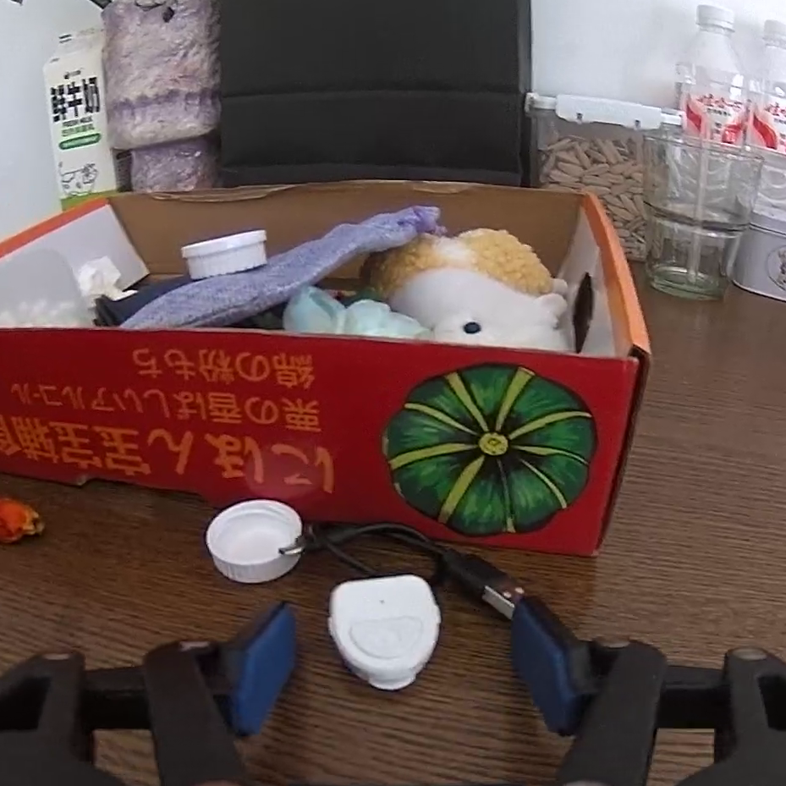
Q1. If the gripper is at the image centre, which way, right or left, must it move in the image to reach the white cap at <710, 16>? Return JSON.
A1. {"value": "right"}

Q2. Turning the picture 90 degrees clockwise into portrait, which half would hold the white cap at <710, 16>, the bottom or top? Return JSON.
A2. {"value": "bottom"}

